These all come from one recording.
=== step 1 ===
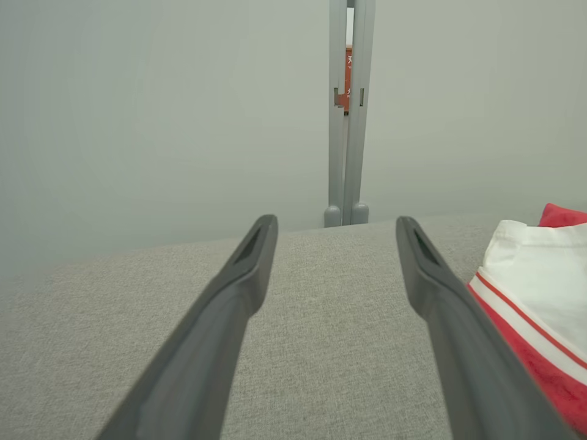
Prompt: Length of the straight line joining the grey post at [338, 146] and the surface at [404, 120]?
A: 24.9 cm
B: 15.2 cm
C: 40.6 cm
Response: B

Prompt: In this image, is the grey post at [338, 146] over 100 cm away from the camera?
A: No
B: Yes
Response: A

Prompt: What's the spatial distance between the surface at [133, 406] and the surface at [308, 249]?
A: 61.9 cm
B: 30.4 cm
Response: B

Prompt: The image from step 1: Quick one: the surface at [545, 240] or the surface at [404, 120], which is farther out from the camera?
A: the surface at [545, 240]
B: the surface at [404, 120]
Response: B

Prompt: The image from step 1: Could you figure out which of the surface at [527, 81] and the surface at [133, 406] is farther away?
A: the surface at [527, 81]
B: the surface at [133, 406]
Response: A

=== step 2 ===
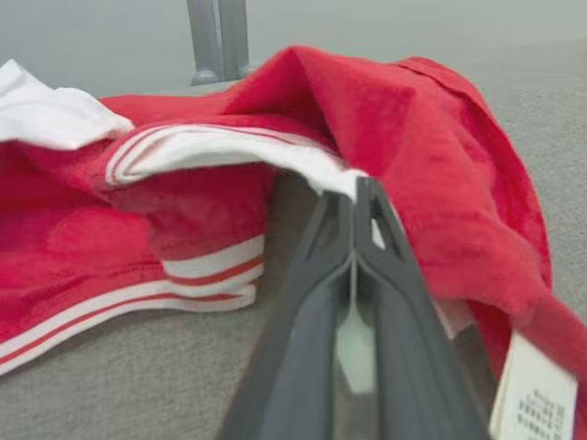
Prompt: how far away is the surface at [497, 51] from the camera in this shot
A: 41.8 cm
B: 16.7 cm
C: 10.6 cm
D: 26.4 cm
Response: A

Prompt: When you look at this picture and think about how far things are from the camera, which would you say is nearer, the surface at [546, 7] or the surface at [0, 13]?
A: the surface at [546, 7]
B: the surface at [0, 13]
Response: B

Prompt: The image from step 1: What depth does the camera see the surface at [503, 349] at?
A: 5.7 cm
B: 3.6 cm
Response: A

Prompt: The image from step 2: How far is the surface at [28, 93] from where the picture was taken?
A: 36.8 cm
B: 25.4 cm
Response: B

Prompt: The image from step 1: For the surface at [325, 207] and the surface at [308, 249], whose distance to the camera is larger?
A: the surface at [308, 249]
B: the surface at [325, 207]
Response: B

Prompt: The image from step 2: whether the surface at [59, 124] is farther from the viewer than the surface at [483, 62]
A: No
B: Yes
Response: A

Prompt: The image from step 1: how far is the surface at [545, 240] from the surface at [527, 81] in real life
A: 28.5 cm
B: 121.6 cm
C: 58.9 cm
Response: C

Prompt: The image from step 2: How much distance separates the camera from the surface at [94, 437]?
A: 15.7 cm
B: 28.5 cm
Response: A

